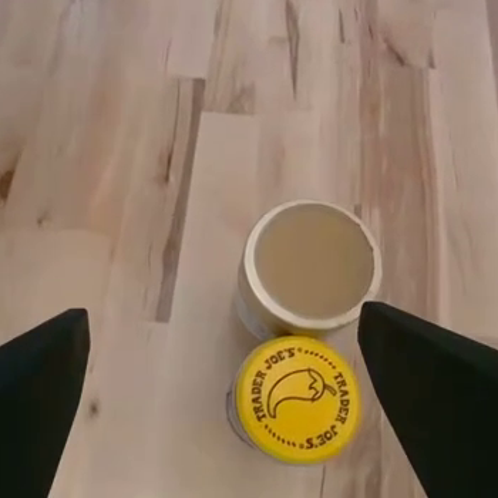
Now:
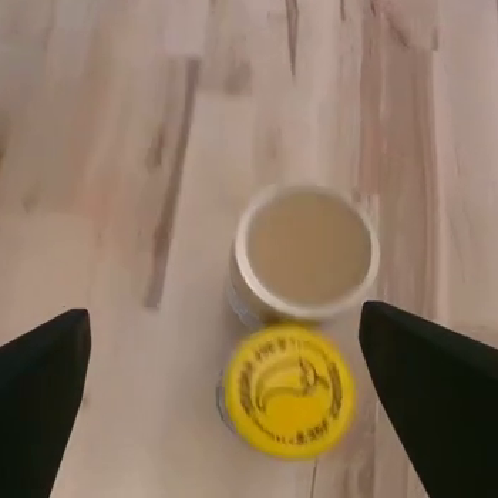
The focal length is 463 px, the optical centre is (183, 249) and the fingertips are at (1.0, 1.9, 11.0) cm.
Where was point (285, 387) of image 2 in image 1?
[294, 394]
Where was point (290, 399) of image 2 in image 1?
[300, 406]
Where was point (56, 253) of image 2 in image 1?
[68, 269]
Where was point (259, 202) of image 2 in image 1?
[267, 219]
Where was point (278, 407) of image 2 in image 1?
[287, 414]
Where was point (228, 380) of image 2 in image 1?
[238, 389]
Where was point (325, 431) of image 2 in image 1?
[333, 436]
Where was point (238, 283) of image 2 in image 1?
[248, 297]
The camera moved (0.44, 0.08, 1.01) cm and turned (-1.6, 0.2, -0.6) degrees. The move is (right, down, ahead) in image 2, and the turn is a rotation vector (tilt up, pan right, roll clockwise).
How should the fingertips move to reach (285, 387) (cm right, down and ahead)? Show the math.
Match in image 1: (294, 394)
Lens distortion: small
Corrected for the turn = (294, 394) rotated by (1.6, -0.2, 0.6) degrees = (290, 381)
Parallax in y = 381 − 387 = -6 px, too small to triangulate
Estimated depth ≈ 17.0 cm
Right of the camera = (x − centre x) × depth ÷ focal length = (285 − 183) × 17.0 ÷ 463 = 3.7 cm
Down from the camera = (y − centre y) × depth ÷ focal length = (387 − 249) × 17.0 ÷ 463 = 5.1 cm
Offset = (right, down, depth) − fingertips = (3.7, 5.1, 17.0) − (1.0, 1.9, 11.0) = (2.7, 3.2, 6.0) cm
Between the fingers? no
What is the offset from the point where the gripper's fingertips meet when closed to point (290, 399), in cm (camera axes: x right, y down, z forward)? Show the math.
Match in image 1: (300, 406)
Lens distortion: small
Corrected for the turn = (300, 406) rotated by (1.6, -0.2, 0.6) degrees = (296, 393)
Parallax in x = 296 − 290 = 6 px, too small to triangulate
Estimated depth ≈ 16.9 cm
Right of the camera = (x − centre x) × depth ÷ focal length = (290 − 183) × 16.9 ÷ 463 = 3.9 cm
Down from the camera = (y − centre y) × depth ÷ focal length = (399 − 249) × 16.9 ÷ 463 = 5.5 cm
Offset = (right, down, depth) − fingertips = (3.9, 5.5, 16.9) − (1.0, 1.9, 11.0) = (2.9, 3.6, 5.9) cm
Between the fingers? no
